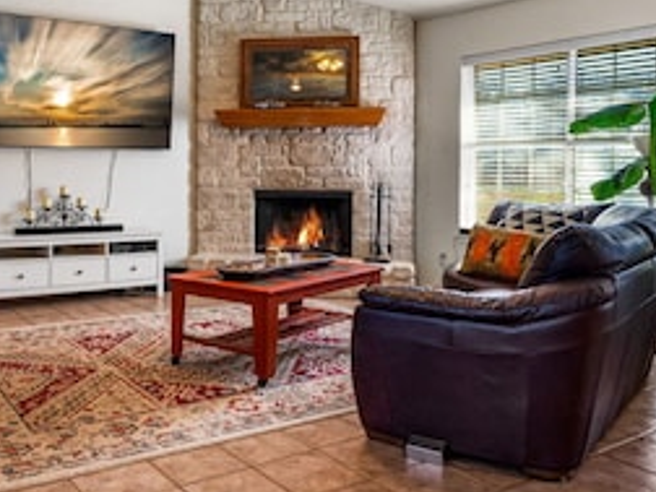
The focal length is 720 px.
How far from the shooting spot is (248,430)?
3155 millimetres

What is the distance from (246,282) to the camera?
385cm

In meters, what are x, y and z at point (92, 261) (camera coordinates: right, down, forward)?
(-1.87, 0.11, 5.51)

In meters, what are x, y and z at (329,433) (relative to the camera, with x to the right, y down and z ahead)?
(-0.02, 0.77, 3.20)

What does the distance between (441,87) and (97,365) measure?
4.10 m

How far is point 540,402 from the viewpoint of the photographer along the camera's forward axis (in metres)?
2.75

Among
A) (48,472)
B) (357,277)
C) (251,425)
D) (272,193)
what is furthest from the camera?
(272,193)

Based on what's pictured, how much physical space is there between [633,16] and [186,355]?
389 cm

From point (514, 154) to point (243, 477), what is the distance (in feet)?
14.1

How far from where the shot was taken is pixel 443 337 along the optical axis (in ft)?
9.28

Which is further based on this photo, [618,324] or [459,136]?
[459,136]

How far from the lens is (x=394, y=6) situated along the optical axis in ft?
21.1

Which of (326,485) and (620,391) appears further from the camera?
(620,391)

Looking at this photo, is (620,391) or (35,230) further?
(35,230)

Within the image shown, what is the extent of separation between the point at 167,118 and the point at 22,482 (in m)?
3.97

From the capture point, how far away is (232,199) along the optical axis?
6.35 metres

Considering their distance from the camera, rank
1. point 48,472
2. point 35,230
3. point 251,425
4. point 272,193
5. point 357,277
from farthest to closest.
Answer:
point 272,193, point 35,230, point 357,277, point 251,425, point 48,472

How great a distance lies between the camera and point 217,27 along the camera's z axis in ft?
20.2

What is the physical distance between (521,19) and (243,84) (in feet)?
7.71

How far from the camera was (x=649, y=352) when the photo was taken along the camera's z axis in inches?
158

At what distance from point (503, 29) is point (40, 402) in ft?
15.4

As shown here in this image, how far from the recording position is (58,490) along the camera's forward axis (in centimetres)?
251

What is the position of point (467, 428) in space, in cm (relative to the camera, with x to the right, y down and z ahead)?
(49, 66, 288)
